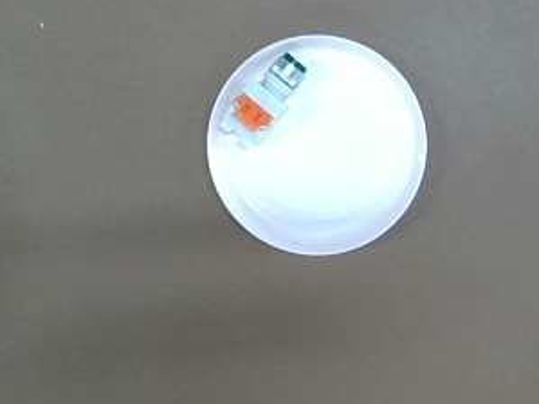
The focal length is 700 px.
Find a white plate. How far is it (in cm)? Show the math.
Location: (332, 177)
Endpoints: (317, 36), (317, 255)
Span in pixels = 255 − 36 = 219 px
Actual span ≈ 18.3 cm
Depth = focal length × actual span / span in pixels = 700 × 18.3 / 219 = 58.5 cm
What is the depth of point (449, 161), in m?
0.602
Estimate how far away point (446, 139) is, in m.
0.600
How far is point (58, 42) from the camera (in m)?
0.593
